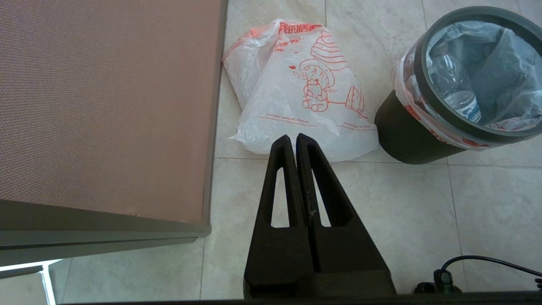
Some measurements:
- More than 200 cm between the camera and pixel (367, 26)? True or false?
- false
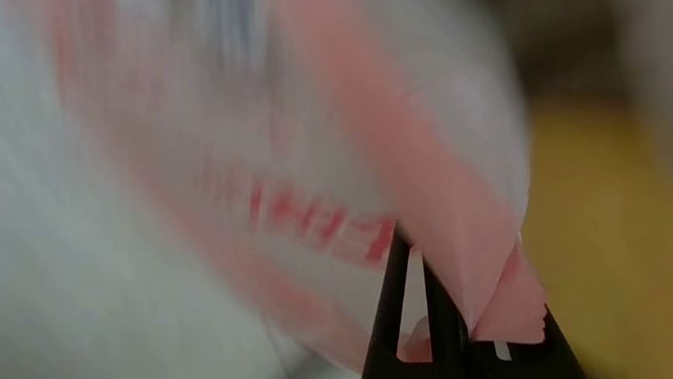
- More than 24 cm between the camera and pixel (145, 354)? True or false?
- true
